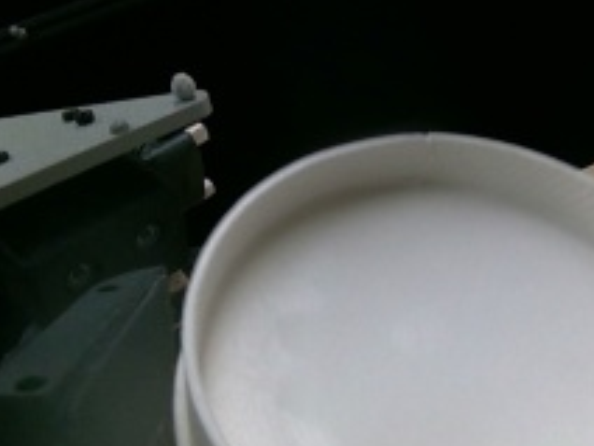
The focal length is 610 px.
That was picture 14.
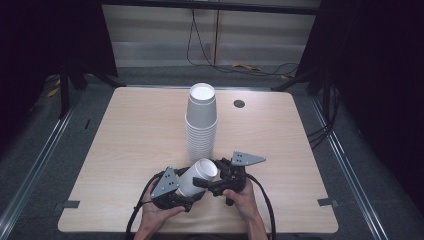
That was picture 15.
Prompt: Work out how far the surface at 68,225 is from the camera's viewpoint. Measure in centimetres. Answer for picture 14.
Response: 15.1cm

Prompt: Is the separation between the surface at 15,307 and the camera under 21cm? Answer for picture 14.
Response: Yes

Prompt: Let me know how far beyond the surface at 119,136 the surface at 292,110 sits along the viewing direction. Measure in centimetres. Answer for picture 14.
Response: 106.9cm

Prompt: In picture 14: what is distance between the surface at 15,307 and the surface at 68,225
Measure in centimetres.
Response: 2.6cm

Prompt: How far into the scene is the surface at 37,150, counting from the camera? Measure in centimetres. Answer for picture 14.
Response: 15.1cm

